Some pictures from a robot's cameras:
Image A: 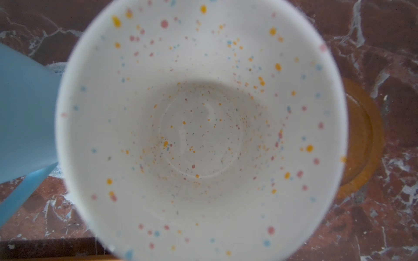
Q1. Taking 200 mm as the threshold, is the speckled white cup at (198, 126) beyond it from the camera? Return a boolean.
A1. False

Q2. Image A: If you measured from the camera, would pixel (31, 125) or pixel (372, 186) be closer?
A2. Pixel (31, 125).

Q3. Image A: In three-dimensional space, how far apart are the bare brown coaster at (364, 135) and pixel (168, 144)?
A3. 185 mm.

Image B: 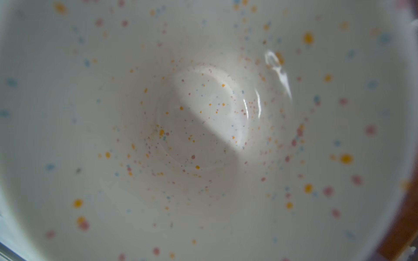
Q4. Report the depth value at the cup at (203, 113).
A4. 114 mm.

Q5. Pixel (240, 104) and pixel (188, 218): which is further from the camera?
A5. Pixel (240, 104).

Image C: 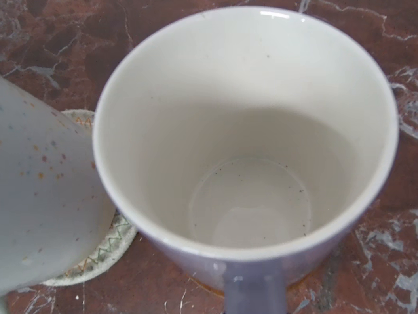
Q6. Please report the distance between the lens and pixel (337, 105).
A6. 92 mm.

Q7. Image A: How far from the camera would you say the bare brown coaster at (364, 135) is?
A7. 141 mm.

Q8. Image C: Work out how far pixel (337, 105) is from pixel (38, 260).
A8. 133 mm.

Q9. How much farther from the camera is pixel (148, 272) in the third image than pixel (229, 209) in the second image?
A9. 105 mm.

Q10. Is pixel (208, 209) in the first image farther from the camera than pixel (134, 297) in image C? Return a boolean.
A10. False

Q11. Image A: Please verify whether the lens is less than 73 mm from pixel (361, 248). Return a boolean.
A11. False

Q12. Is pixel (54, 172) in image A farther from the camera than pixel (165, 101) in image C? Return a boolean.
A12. True

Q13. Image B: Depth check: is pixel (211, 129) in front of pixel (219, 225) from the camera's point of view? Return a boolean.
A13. False

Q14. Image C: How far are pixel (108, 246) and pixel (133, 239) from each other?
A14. 15 mm.

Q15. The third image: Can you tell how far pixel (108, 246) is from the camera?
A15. 176 mm.

